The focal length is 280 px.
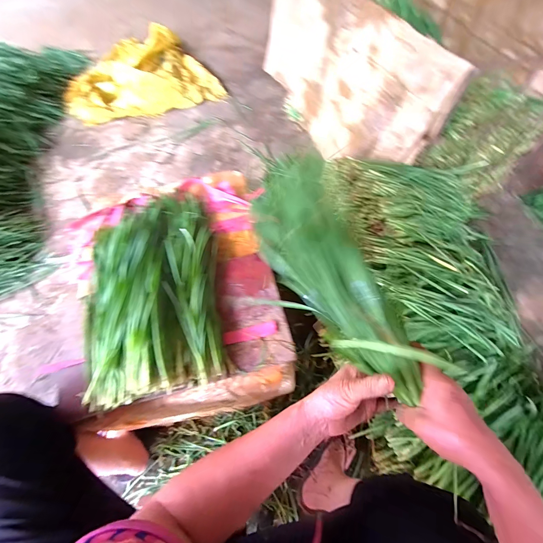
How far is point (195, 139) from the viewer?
4.369ft

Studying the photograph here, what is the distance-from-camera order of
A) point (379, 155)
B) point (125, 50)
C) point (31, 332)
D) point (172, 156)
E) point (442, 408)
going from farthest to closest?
point (125, 50), point (172, 156), point (31, 332), point (379, 155), point (442, 408)

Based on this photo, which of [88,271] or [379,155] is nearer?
[88,271]

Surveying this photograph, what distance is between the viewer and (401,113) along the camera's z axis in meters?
0.677

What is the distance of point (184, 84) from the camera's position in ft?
4.775

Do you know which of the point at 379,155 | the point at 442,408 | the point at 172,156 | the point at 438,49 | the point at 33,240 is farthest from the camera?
the point at 172,156

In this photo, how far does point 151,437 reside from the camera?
737 mm

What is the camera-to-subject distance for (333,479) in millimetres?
558

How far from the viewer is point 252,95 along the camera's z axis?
1450 millimetres

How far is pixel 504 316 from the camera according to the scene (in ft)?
2.670

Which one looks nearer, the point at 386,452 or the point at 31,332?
the point at 386,452

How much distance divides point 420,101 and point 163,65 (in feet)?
4.827

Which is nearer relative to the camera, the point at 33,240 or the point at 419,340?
the point at 419,340

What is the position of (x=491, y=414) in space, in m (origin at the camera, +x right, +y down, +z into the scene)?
(0.503, 0.327, 0.635)

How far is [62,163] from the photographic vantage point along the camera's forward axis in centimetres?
125.6

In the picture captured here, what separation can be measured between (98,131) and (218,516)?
5.417ft

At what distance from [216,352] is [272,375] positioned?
116 mm

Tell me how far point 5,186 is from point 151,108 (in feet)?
2.427

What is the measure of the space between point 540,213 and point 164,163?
1568 mm

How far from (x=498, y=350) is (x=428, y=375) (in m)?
0.582

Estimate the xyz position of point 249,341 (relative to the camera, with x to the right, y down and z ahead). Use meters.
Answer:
(-0.043, 0.135, 0.537)

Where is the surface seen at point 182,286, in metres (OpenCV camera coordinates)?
(-0.178, 0.031, 0.555)

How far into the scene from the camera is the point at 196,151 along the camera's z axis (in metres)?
1.296
